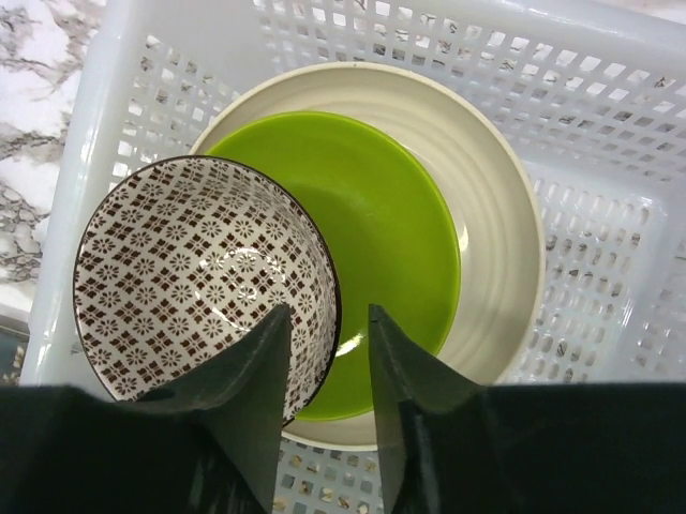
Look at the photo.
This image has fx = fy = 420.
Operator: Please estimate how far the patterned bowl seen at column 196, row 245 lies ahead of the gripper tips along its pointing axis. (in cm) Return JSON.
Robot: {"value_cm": 6.0}
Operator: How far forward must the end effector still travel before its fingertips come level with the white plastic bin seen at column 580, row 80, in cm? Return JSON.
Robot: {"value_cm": 11.2}
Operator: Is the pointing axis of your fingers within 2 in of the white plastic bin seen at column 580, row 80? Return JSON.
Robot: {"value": false}
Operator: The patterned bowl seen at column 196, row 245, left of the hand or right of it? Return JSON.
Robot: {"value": "left"}
